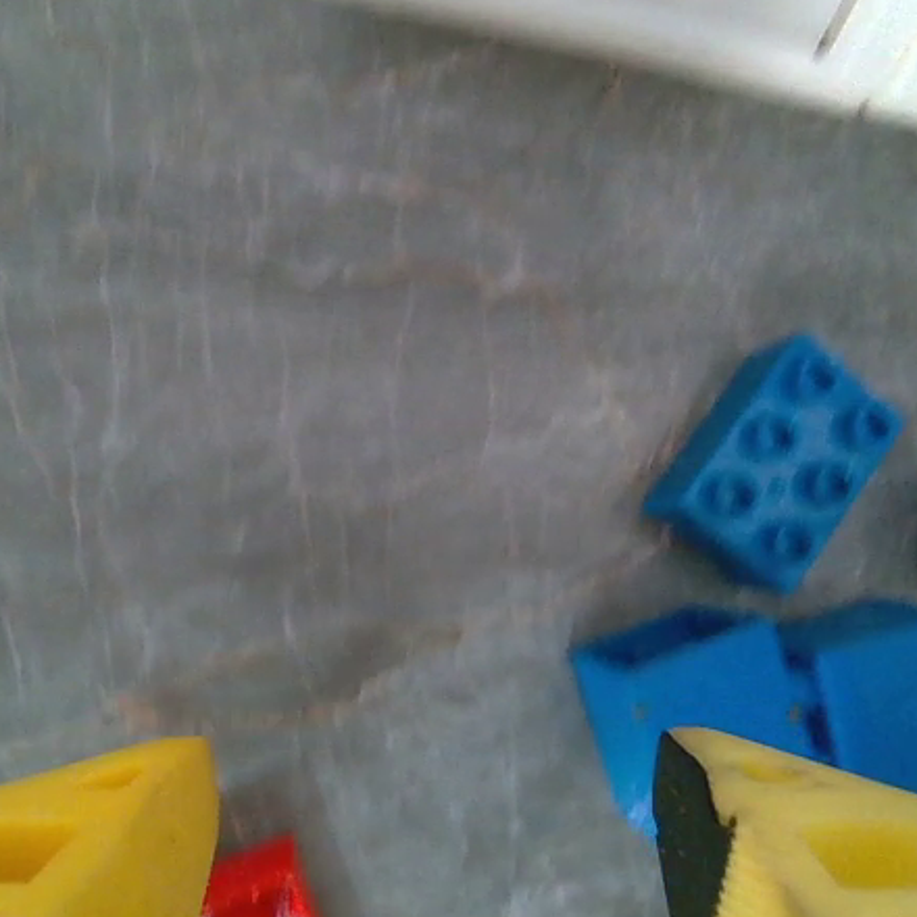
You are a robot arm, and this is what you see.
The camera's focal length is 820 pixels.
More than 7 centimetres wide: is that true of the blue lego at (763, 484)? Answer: no
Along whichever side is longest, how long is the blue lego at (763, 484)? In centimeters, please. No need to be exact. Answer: about 5 centimetres
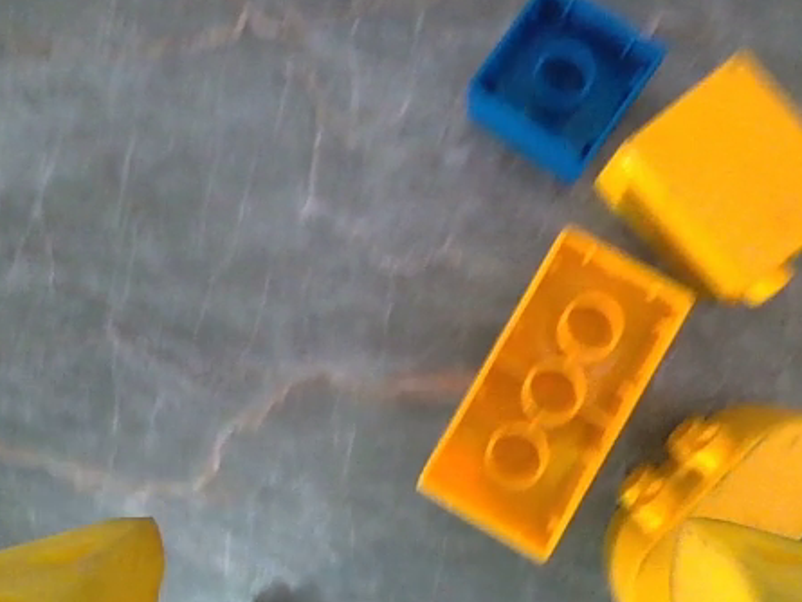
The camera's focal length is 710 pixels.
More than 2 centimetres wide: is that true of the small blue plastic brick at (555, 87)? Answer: yes
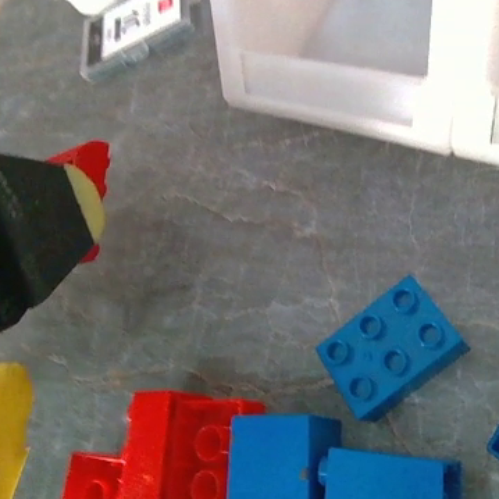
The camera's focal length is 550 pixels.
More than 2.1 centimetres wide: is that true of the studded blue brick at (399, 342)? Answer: yes
